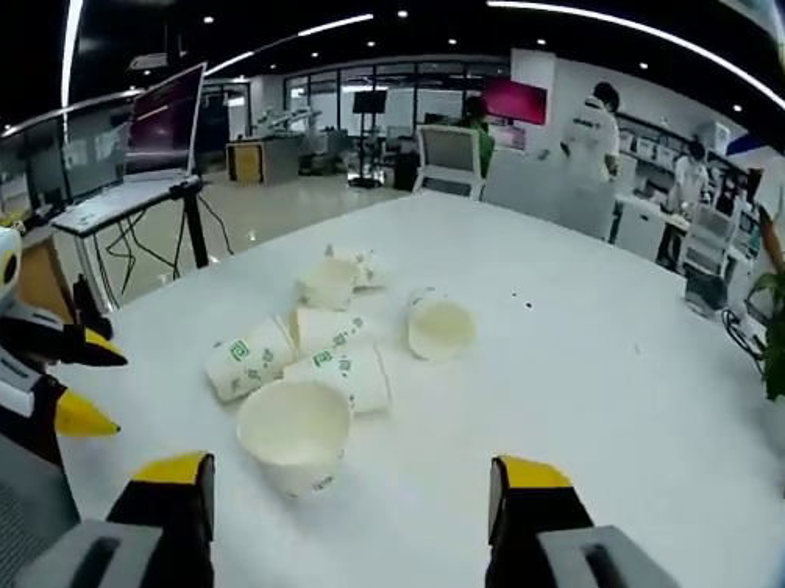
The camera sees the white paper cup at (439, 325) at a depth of 13.8 in.
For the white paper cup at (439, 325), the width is 2.9 in.
